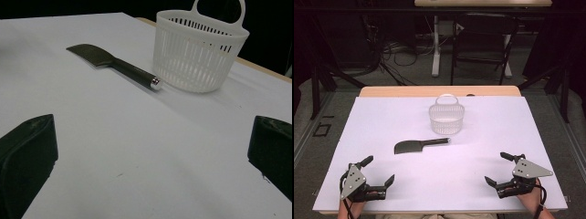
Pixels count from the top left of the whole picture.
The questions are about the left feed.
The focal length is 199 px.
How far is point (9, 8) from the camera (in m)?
1.036
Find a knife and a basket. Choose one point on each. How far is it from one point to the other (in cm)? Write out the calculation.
Knife: pixel (113, 62), depth ≈ 34.5 cm
Basket: pixel (198, 50), depth ≈ 26.0 cm
Gap across the image ≈ 12.1 cm
Depth gap = 34.5 - 26.0 = 8.5 cm
Total distance = sqrt(gap across the image^2 + depth gap^2) = sqrt(12.1^2 + 8.5^2) = 14.8 cm
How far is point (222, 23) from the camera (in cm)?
30.4
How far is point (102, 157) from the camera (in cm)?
19.7
